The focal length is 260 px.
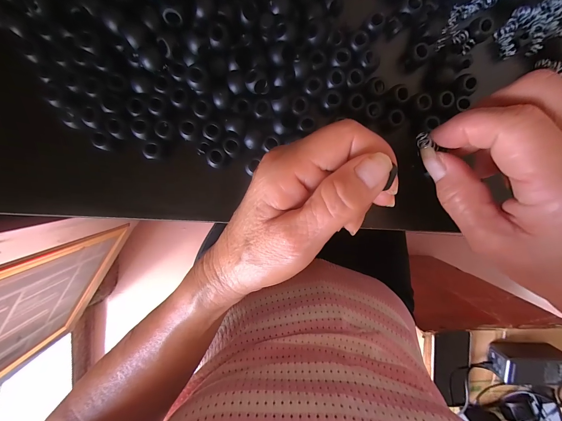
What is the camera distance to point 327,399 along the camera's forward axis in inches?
7.38

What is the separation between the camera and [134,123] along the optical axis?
175mm

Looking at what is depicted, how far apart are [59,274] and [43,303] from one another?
86 mm

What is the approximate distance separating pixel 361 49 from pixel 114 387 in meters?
0.30

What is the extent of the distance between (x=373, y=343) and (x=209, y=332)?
157 mm

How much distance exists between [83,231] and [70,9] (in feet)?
1.81

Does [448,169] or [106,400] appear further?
[106,400]

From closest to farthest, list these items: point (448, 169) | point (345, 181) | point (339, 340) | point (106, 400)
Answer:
point (345, 181), point (448, 169), point (106, 400), point (339, 340)

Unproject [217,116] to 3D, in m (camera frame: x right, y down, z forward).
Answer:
(-0.043, -0.064, 0.178)

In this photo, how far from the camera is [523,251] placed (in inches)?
5.07

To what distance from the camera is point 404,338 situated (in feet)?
0.96

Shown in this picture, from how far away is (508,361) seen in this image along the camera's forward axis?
47.5 cm

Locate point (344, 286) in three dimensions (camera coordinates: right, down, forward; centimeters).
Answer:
(7.3, 8.9, 30.2)

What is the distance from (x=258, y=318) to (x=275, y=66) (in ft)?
0.77

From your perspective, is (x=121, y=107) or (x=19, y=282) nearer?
(x=121, y=107)

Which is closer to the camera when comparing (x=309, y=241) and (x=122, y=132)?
(x=309, y=241)

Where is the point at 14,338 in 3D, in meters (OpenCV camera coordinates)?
(-0.611, 0.292, 0.595)

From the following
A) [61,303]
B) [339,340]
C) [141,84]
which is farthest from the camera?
[61,303]

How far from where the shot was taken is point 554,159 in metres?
0.11

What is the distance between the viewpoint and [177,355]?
0.649ft

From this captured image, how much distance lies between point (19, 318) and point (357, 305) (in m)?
0.72

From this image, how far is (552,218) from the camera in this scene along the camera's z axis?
11.1 cm

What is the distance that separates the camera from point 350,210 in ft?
0.38
